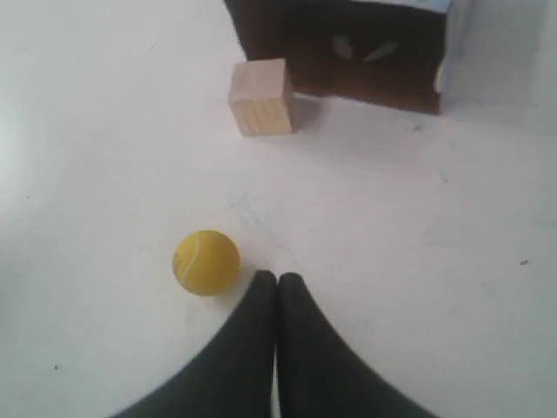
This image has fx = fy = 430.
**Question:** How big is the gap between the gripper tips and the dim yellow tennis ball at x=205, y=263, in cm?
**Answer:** 24.5 centimetres

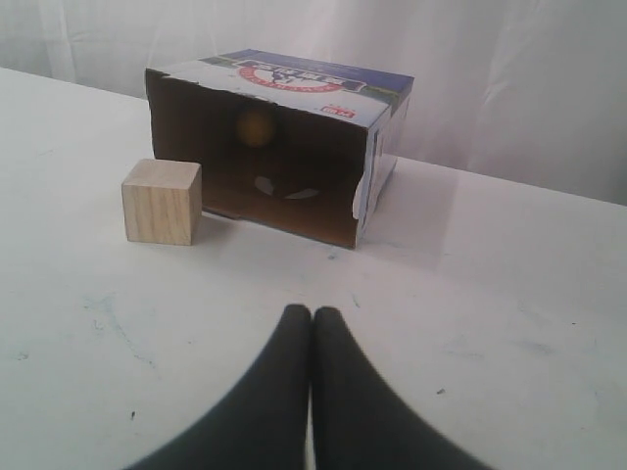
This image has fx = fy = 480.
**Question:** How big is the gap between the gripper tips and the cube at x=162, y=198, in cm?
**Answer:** 35.1 centimetres

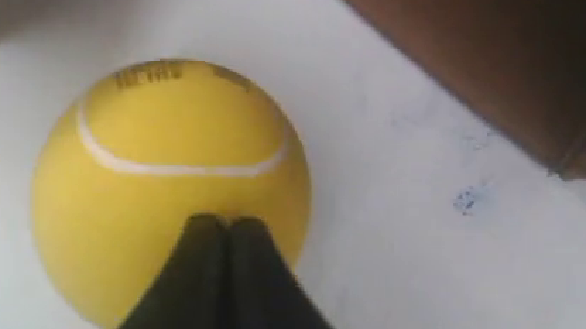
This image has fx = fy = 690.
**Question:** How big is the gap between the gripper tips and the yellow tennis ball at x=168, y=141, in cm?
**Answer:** 2.4 centimetres

